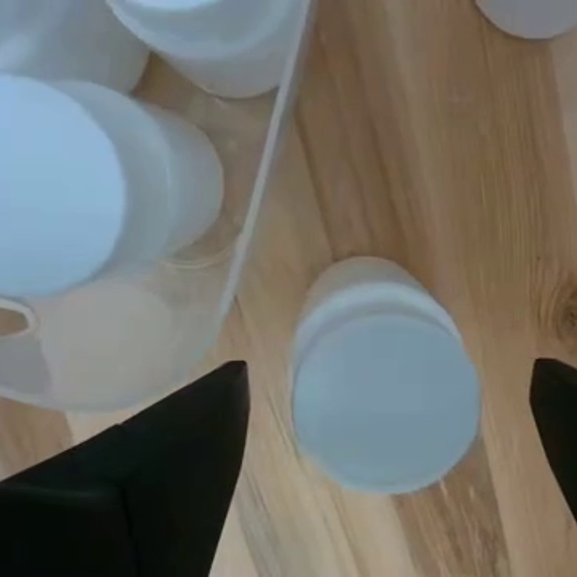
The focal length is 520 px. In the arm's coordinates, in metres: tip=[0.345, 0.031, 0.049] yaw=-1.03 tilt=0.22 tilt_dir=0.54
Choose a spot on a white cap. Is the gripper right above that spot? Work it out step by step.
White cap: pixel (385, 406)
Where the gripper would land: (396, 384)
Offset right in the image: about -0.003 m
Offset up in the image: about 0.001 m
Image right, in the arm's axes = (cos(yaw), sin(yaw)) = (cos(-1.03), sin(-1.03)) = (0.515, -0.857)
Image up, in the arm's axes = (-sin(yaw), cos(yaw)) = (0.857, 0.515)
Move = offset right * image right + offset up * image up = -0.003 * (0.515, -0.857) + 0.001 * (0.857, 0.515) = (-0.001, 0.003) m
Goal = tip + move = (0.345, 0.031) + (-0.001, 0.003) = (0.344, 0.034) m
Distance to move = sqrt((-0.001)^2 + 0.003^2) = 0.003 m
Lined up (within 0.02 m)? 0.003 < 0.02, so yes
